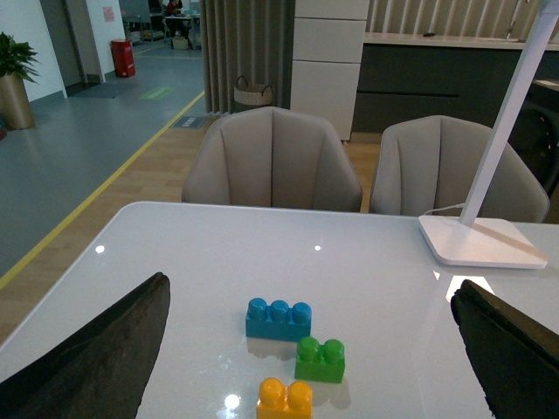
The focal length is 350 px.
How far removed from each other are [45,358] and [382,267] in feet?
2.194

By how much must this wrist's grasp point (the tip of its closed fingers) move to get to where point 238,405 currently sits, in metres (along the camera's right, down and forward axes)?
(-0.058, 0.216, 0.326)

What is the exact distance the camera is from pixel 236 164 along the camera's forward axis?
0.952 metres

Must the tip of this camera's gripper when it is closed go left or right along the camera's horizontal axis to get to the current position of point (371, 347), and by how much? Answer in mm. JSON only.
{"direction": "right", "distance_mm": 126}

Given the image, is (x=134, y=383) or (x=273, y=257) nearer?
(x=134, y=383)

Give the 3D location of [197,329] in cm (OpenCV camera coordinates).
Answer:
(-12.3, 17.6, 52.8)

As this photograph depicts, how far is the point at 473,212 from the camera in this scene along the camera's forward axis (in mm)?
754

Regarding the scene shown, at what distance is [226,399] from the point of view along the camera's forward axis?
0.434 meters

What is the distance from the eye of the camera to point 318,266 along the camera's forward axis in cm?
67.7

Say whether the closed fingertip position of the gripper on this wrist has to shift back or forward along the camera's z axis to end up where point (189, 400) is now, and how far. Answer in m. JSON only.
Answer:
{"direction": "forward", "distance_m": 0.331}

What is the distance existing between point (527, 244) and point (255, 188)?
65.3 cm

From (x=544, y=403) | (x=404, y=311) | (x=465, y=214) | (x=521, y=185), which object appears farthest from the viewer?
(x=521, y=185)

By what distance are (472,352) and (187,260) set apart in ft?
2.083

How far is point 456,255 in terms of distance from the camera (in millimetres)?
692

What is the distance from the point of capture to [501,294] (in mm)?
631

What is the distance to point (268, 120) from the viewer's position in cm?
94.0

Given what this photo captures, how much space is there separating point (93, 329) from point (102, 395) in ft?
0.044

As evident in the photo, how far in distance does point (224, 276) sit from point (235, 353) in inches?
6.84

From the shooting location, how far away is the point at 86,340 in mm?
70

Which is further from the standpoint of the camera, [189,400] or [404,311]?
[404,311]

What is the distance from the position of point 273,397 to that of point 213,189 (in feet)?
2.074

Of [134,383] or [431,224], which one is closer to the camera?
[134,383]

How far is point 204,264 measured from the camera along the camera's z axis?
673 millimetres

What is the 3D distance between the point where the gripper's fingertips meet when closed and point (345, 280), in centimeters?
56.2

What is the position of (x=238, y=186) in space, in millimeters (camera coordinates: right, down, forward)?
(-113, -76, 970)

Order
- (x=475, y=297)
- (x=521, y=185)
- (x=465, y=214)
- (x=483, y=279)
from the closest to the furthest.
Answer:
1. (x=475, y=297)
2. (x=483, y=279)
3. (x=465, y=214)
4. (x=521, y=185)

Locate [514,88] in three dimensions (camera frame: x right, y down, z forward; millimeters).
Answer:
(436, -232, 639)
